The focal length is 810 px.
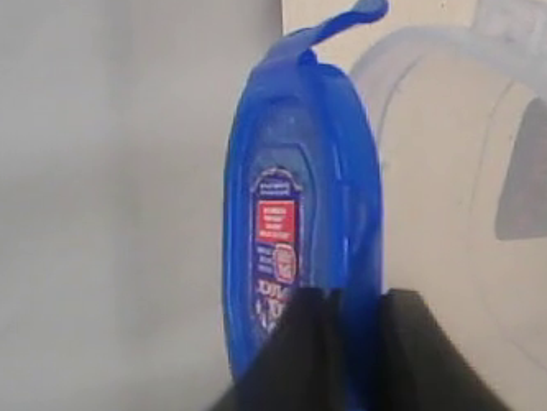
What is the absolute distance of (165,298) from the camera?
519mm

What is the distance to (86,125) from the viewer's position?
0.491 meters

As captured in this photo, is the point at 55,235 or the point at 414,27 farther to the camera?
the point at 55,235

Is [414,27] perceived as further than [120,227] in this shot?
No

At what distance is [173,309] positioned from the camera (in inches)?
20.54

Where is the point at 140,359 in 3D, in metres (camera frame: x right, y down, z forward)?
(-0.080, 0.094, 0.515)

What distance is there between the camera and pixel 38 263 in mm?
486

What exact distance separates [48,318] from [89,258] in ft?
0.130

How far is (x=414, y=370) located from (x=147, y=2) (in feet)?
1.444

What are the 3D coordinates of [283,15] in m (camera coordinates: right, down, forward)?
(0.006, -0.126, 0.534)

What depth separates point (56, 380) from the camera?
1.626ft

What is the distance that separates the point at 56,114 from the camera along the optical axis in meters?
0.483

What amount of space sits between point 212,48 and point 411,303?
42.2 cm

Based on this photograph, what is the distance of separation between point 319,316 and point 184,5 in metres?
0.427

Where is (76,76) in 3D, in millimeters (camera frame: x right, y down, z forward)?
(-114, -75, 487)

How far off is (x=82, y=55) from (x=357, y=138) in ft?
1.248

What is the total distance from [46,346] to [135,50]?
181 millimetres

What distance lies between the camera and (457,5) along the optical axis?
14.72 inches

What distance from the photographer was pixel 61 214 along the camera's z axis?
1.605 ft

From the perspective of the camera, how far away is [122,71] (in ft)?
1.631
